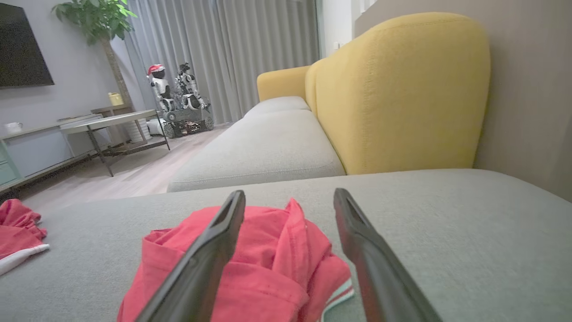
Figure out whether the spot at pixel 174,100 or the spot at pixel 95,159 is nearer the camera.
the spot at pixel 95,159

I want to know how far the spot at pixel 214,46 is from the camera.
3.35 m

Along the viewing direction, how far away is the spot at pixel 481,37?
0.44 m

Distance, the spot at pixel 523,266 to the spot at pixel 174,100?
3.98 m

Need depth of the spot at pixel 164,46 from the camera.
3.36 m

